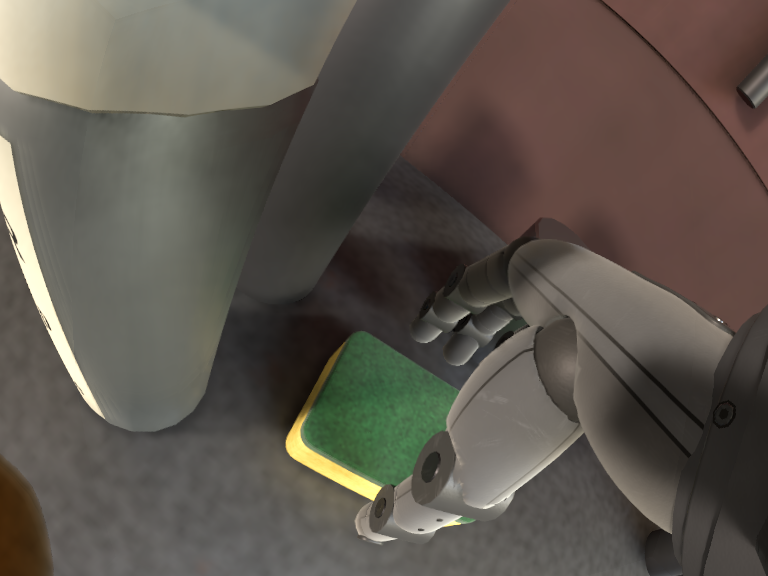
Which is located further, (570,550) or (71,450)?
(570,550)

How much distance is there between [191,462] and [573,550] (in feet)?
0.802

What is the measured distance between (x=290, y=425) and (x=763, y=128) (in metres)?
0.419

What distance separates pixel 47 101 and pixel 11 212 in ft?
0.090

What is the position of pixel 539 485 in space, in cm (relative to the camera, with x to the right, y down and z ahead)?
(10.3, 13.1, 22.8)

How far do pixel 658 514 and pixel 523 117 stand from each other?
33.8 cm

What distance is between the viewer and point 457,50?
0.367 feet

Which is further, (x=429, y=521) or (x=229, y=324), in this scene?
(x=229, y=324)

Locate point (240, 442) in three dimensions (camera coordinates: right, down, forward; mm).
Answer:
(-65, 70, 163)

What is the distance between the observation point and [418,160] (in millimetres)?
389

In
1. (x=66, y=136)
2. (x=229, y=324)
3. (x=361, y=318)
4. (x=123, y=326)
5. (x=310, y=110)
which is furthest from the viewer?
(x=361, y=318)

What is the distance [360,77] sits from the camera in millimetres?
114

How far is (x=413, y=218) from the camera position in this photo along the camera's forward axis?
32.1 cm

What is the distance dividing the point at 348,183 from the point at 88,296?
0.108m

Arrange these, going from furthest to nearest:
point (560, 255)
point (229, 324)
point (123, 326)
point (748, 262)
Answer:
point (748, 262) → point (229, 324) → point (560, 255) → point (123, 326)

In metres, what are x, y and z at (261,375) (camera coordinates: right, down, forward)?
(-0.060, 0.043, 0.186)

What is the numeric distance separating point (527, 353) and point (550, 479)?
0.209 meters

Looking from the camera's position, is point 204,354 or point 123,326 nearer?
point 123,326

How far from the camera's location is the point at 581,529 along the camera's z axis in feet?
0.727

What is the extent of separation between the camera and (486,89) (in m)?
0.318

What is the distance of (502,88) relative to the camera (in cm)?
31.1

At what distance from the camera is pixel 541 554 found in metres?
0.197

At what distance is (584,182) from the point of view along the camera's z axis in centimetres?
32.5
